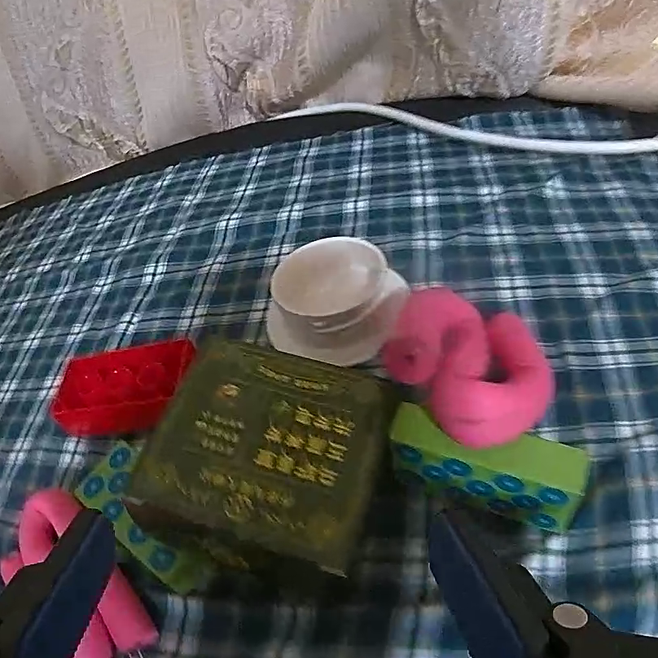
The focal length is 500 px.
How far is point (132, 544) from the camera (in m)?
0.163
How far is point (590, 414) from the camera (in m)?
0.156
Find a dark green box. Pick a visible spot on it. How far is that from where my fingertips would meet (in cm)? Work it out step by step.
Where the fingertips would meet: at (279, 519), depth ≈ 12.9 cm
Dark green box: at (261, 462), depth ≈ 13.9 cm
Forward = object depth - fingertip depth = 13.9 - 12.9 = 1.0 cm
Right of the fingertips ≈ -0.5 cm
Down from the fingertips ≈ -1.4 cm
Distance = √(forward² + right² + down²) = √(1.0² + (-0.5)² + (-1.4)²) = 1.8 cm
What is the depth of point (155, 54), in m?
0.326
